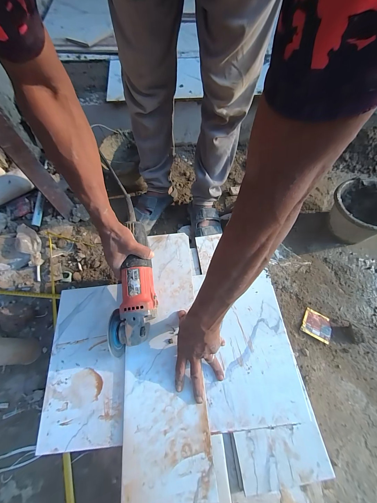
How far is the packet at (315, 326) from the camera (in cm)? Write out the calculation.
Opposite edges: (302, 319), (331, 335)
Real size ≈ 10.5 cm
Size in the image = √((331 − 302)² + (335 − 319)²) = 33 px
Focal length ≈ 210 px
Distance from the camera = focal length × real size / size in the image = 210 × 10.5 / 33 = 66.8 cm
